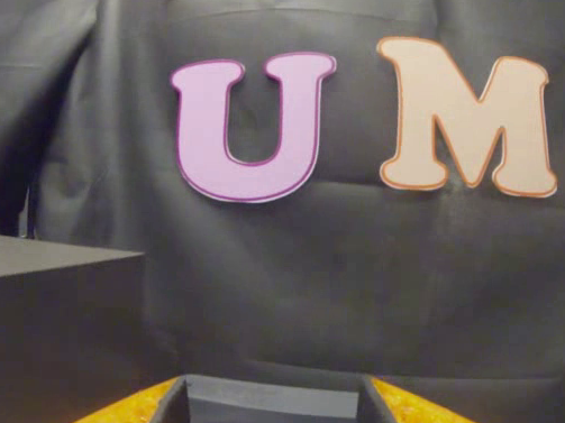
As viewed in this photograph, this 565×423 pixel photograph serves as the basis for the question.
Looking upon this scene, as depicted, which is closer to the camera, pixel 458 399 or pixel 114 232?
pixel 458 399

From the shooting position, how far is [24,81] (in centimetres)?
54.6

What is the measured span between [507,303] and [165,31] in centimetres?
87.3

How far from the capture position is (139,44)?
2.172ft

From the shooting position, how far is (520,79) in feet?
1.675

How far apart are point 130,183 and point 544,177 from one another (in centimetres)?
74.9

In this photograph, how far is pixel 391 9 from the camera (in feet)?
1.833

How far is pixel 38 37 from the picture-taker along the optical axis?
0.549 metres

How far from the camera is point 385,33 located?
1.816 ft

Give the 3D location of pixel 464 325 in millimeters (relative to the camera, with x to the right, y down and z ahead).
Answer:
(304, 213, 531)

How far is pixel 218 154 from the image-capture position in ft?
2.035

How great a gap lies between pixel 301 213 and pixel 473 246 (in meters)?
0.286

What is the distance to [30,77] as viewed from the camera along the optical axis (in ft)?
1.829

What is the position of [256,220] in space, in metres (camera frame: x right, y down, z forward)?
(-0.043, 0.017, 0.608)

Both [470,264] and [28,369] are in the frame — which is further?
[470,264]

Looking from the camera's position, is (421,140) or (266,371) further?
(266,371)

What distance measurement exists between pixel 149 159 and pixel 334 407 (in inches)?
22.34

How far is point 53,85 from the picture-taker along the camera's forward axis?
2.009 ft

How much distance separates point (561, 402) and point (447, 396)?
0.940 ft

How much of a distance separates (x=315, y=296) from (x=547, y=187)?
1.504ft

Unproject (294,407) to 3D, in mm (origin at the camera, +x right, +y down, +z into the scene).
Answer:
(15, 279, 396)
